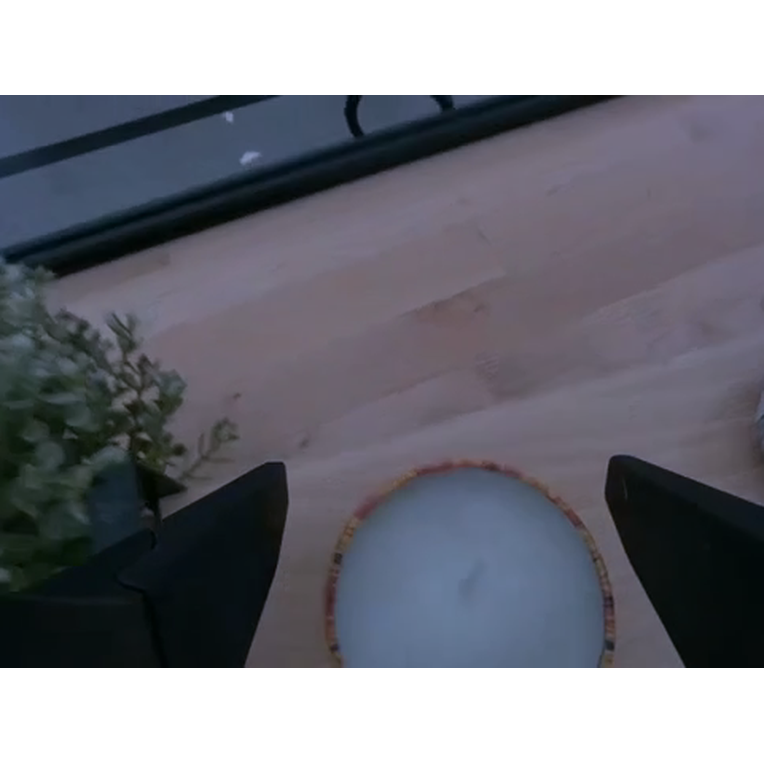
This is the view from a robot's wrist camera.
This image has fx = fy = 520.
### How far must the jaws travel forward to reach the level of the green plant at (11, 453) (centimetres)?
It's 1.2 cm.

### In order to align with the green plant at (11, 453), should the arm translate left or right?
I'm going with left.

